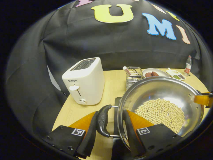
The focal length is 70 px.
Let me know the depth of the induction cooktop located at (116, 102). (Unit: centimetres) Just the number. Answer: 24.7
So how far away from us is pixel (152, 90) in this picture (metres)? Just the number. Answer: 0.214
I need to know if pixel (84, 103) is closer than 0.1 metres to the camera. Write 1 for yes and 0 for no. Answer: 0
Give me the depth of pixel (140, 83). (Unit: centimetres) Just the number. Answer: 20.2
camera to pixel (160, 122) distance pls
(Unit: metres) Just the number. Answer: 0.130
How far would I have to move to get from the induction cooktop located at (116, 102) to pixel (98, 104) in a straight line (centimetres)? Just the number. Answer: 10.8
